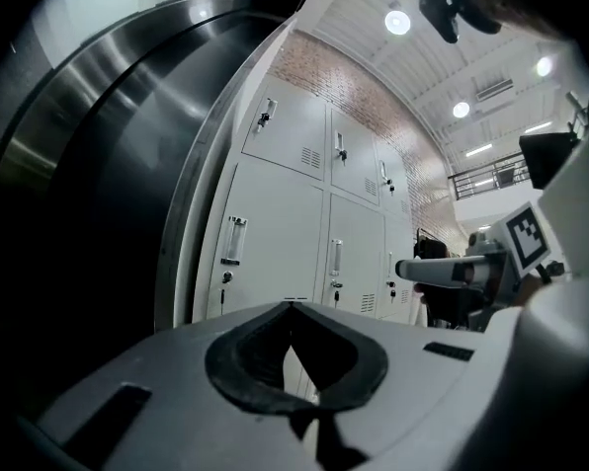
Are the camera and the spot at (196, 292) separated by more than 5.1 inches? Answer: yes
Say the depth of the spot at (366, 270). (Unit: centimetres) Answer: 48.0
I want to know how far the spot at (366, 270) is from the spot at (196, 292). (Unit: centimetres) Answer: 49.8
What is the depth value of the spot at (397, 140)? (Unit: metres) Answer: 1.734
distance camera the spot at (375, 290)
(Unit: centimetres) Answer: 49.2
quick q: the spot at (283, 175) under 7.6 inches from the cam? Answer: no
